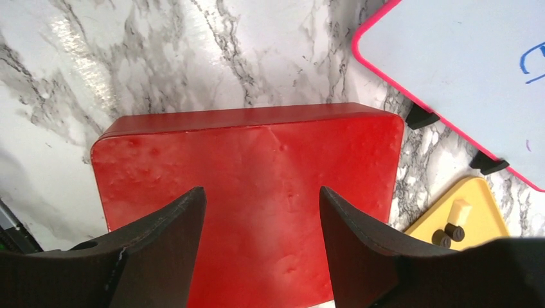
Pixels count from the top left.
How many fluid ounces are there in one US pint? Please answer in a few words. 16 US fluid ounces.
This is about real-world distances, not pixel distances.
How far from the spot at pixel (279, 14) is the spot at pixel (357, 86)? 0.109 meters.
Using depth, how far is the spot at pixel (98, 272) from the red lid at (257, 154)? 0.161 meters.
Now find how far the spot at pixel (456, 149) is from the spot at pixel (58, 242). 0.469 meters.
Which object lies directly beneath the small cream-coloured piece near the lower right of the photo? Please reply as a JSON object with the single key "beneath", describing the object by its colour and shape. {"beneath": "flat yellow object"}
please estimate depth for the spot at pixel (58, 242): 0.254 meters.
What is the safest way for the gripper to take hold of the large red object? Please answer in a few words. Grip opposite edges gently and evenly.
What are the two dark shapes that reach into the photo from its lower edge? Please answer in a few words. The gripper's fingers.
